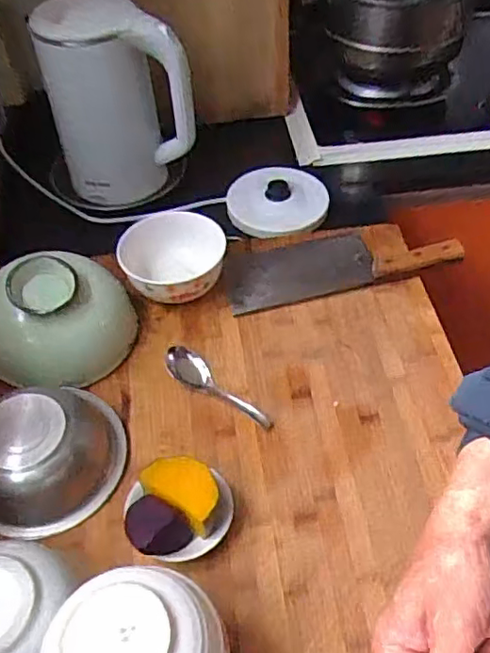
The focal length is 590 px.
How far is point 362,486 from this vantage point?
55.9cm

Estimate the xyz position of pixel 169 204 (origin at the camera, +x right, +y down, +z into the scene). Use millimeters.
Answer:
(-111, -176, 895)

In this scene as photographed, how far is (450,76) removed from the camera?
1060 millimetres

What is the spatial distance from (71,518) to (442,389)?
399 mm

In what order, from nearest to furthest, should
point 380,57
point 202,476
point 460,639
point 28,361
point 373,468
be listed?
point 460,639
point 202,476
point 373,468
point 28,361
point 380,57

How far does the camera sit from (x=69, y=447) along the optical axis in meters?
0.54

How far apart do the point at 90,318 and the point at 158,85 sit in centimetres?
35.8

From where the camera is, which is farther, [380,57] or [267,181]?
[380,57]

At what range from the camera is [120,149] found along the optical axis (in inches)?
34.21

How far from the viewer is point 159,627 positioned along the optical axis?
1.188ft

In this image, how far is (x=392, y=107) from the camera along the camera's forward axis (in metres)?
1.07

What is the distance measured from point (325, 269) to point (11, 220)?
438 millimetres

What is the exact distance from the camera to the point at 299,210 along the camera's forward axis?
84.1 centimetres

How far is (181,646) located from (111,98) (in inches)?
27.02

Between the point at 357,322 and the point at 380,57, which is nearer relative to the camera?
the point at 357,322

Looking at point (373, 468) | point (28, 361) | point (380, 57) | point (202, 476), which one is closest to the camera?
point (202, 476)

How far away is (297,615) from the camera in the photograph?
1.567ft

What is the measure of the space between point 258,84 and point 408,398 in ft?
1.99

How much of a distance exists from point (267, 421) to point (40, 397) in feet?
0.74

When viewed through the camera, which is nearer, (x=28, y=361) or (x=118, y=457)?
(x=118, y=457)

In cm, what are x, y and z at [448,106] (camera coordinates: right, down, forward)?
(36.8, -39.5, 111.1)

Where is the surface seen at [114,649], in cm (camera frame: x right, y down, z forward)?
(-8.2, 20.3, 35.4)

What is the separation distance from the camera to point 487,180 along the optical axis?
95.4cm
